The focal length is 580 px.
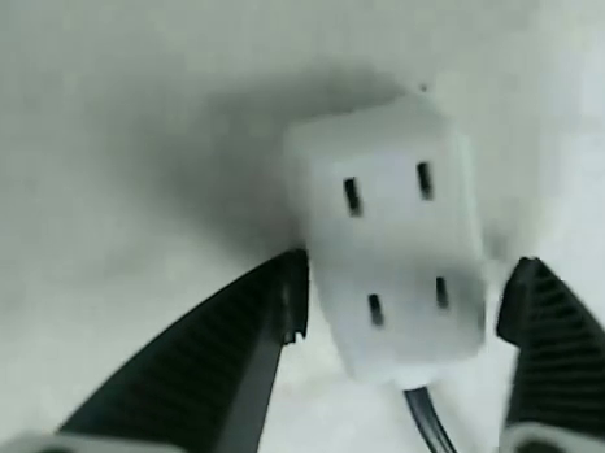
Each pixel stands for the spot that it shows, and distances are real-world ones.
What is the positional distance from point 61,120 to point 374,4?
0.061 m

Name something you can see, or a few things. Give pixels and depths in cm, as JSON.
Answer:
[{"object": "white outlet block", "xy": [396, 238], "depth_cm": 10.6}]

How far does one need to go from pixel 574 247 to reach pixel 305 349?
2.50 inches

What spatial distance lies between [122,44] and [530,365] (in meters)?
0.087

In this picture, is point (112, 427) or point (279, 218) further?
point (279, 218)

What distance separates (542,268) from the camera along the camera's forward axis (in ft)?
0.369

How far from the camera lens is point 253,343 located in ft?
0.331

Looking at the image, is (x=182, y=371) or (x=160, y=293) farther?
(x=160, y=293)

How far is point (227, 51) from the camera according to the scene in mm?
106

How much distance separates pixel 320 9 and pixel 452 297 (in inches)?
2.33

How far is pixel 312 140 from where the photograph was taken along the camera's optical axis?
10.4 cm

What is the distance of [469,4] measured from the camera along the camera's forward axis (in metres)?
0.104

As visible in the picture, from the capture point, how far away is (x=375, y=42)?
10.6cm

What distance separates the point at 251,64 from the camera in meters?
0.107

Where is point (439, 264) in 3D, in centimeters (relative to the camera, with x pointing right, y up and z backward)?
(2.6, -0.7, -10.9)

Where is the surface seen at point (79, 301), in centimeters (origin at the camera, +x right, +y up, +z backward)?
(-4.5, -1.5, -12.5)

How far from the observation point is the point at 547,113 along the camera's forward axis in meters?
0.113
